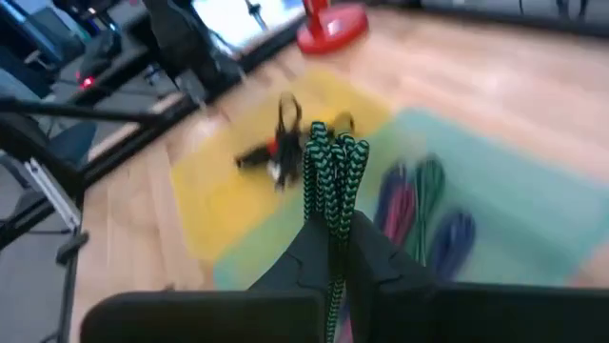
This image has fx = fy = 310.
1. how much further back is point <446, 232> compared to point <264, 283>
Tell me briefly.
Close to 21.2cm.
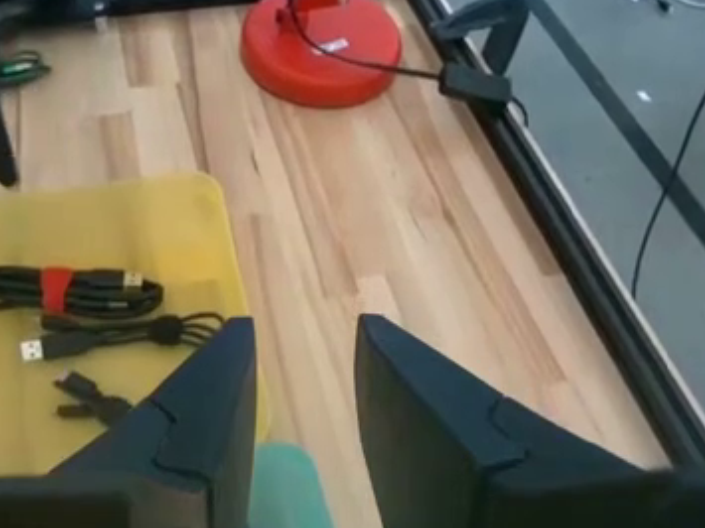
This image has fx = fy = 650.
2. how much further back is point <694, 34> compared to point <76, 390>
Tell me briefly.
Close to 181.3cm.
